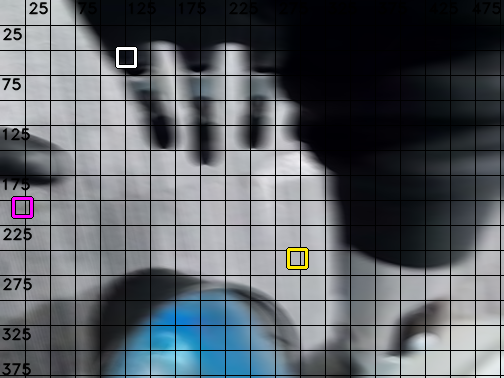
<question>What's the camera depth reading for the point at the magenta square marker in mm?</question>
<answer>Around 404 mm.</answer>
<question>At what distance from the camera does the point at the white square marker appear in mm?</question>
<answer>Around 94 mm.</answer>
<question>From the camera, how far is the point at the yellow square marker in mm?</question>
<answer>Around 642 mm.</answer>
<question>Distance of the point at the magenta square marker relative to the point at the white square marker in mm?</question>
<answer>Around 418 mm.</answer>
